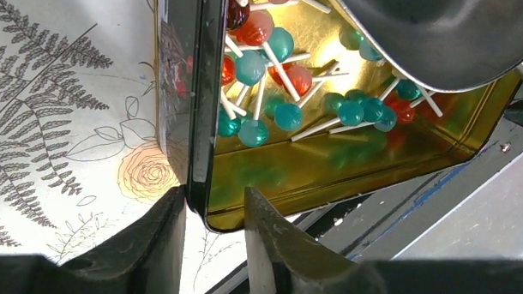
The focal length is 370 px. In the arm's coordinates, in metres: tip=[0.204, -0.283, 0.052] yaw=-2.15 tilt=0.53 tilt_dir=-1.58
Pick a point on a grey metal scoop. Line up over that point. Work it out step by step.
Grey metal scoop: at (455, 2)
Going straight down, the gripper lands at: (179, 143)
Gap right in the picture ≈ 0.125 m
Gap up in the picture ≈ 0.060 m
Picture right, in the arm's axes = (cos(yaw), sin(yaw)) = (cos(-2.15), sin(-2.15)) = (-0.547, -0.837)
Picture up, in the arm's axes = (-sin(yaw), cos(yaw)) = (0.837, -0.547)
Move = gap right * picture right + gap up * picture up = 0.125 * (-0.547, -0.837) + 0.060 * (0.837, -0.547) = (-0.018, -0.137) m
Goal = tip + move = (0.204, -0.283) + (-0.018, -0.137) = (0.186, -0.420) m
Length of the move = sqrt((-0.018)^2 + (-0.137)^2) = 0.138 m
Lined up before the move (within 0.02 m)? 0.138 >= 0.02, so no
